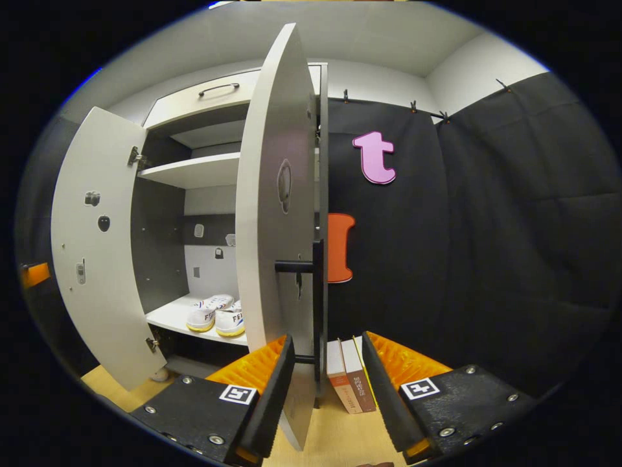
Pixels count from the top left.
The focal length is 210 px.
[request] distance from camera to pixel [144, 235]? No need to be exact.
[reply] 46cm
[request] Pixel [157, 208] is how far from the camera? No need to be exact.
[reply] 52cm
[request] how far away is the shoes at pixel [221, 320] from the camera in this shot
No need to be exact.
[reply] 41cm
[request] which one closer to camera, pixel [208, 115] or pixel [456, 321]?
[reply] Pixel [208, 115]
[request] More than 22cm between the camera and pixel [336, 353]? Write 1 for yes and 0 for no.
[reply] 1
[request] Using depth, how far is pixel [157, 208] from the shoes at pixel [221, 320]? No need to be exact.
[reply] 44cm
